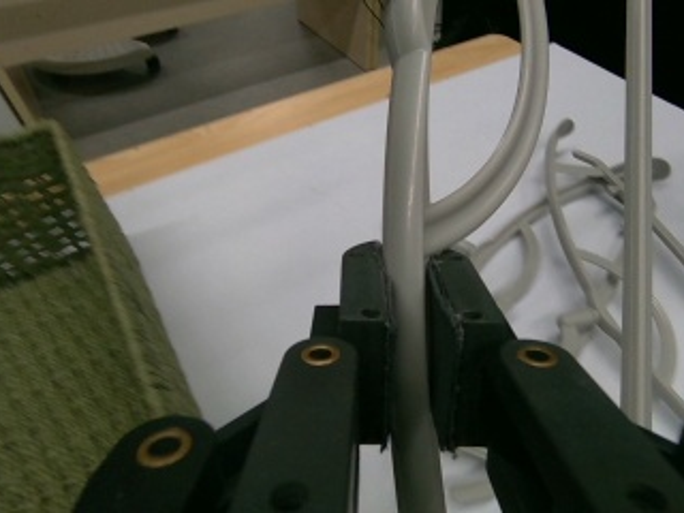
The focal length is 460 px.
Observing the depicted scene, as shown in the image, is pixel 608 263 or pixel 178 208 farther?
pixel 178 208

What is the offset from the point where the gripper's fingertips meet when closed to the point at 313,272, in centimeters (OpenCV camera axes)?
(-3.7, 0.7, 26.5)

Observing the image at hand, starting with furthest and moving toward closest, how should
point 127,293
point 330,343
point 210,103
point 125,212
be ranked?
1. point 210,103
2. point 125,212
3. point 127,293
4. point 330,343

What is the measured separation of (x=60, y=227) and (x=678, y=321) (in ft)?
1.58

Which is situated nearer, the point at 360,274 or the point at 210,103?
the point at 360,274

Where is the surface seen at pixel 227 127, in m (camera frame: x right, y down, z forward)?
(-0.133, -0.151, 0.541)

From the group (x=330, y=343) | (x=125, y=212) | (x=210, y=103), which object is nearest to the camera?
(x=330, y=343)

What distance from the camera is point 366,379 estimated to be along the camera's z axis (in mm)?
79

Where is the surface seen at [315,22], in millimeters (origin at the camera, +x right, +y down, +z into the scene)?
(-110, -975, 1920)

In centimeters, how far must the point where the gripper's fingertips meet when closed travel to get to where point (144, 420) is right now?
24.8

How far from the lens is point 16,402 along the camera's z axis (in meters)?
0.30

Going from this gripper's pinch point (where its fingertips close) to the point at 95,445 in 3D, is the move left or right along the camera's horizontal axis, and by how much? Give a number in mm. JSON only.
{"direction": "left", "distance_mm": 164}

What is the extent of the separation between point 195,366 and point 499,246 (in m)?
0.26

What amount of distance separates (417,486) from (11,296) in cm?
38.1

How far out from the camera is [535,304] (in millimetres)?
356

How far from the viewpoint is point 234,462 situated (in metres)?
0.07

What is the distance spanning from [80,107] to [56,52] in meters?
0.41

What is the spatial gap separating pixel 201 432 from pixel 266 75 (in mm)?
1825

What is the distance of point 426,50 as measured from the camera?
9.8cm

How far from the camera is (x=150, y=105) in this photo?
159.5 centimetres

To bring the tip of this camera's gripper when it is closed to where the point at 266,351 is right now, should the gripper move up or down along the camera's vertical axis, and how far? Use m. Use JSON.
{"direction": "down", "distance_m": 0.061}

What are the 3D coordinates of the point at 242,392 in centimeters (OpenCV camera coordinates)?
(-6.6, 9.1, 31.0)

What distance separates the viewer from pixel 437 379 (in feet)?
0.28

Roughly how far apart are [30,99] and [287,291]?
144.6 cm

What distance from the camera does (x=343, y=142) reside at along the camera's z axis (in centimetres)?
49.4

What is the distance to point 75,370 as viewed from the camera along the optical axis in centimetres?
31.6

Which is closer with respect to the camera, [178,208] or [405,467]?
[405,467]
